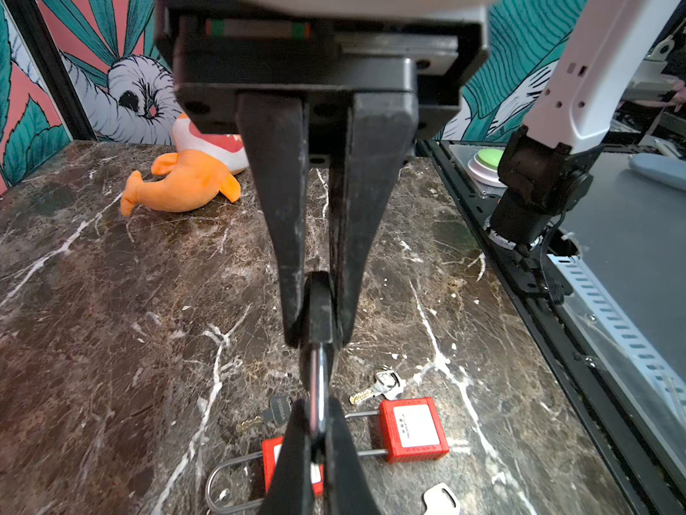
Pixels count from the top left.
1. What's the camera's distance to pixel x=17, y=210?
The distance from the camera to pixel x=17, y=210 is 37 cm.
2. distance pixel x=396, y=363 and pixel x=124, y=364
The straight-line distance between pixel x=396, y=363 and pixel x=124, y=364 is 26 cm.
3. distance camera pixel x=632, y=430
Pixel x=632, y=430 has a depth from the camera of 29 cm.
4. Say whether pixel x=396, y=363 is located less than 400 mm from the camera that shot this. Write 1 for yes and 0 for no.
1
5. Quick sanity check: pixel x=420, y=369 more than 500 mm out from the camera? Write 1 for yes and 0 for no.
0
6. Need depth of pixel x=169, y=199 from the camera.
The distance from the camera to pixel x=169, y=199 is 37 cm.
